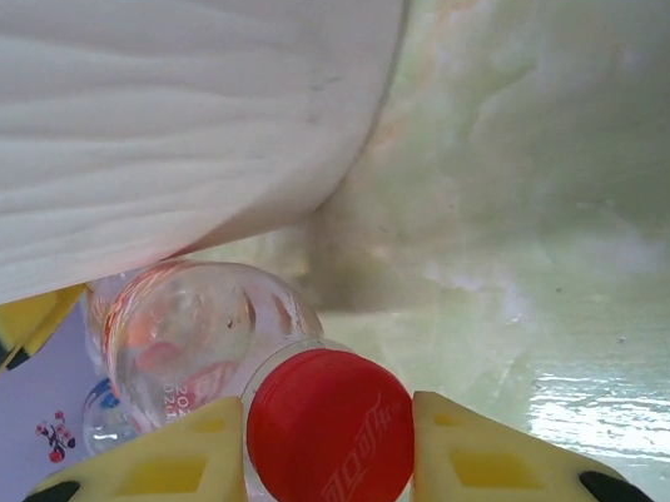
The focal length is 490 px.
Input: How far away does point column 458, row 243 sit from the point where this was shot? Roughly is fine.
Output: ~0.15 meters
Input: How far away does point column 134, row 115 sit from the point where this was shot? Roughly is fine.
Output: ~0.11 meters
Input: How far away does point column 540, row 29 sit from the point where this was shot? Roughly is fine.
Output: ~0.12 meters
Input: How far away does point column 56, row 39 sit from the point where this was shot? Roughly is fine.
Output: ~0.09 meters
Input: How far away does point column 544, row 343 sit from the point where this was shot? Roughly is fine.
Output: ~0.14 meters
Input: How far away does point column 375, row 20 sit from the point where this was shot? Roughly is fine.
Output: ~0.15 meters
